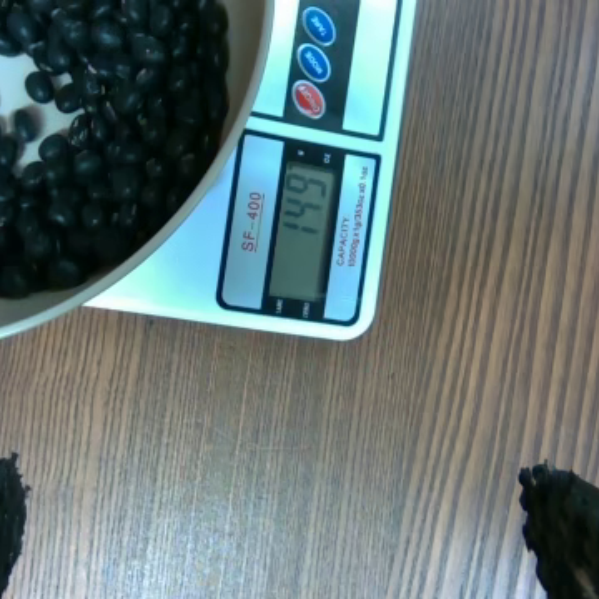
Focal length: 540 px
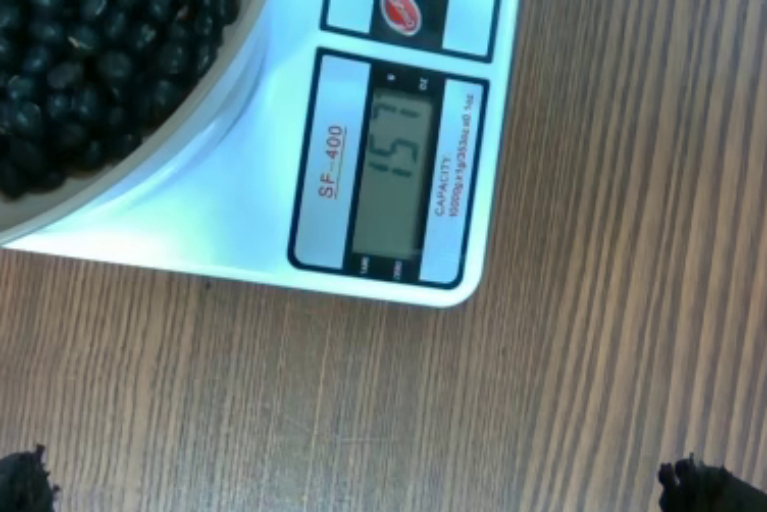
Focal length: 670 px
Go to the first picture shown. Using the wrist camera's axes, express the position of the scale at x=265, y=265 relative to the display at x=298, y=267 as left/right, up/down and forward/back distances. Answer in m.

0.012 meters left, 0.001 meters up and 0.002 meters back

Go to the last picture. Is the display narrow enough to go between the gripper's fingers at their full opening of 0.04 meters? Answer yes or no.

yes

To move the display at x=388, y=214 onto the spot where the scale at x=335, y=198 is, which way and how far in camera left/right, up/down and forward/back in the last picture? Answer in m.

0.016 meters left, 0.005 meters up and 0.003 meters back

